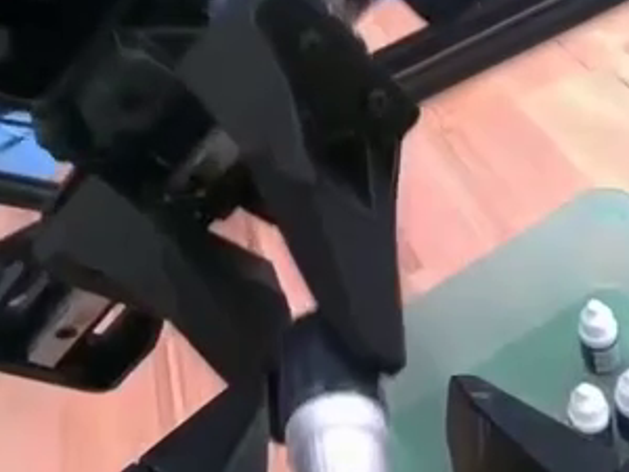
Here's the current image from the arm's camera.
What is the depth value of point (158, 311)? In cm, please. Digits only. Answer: 15.0
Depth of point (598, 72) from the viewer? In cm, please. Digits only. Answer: 52.1
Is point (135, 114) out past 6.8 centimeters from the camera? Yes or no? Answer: Yes.
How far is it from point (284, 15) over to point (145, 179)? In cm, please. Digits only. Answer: 5.6
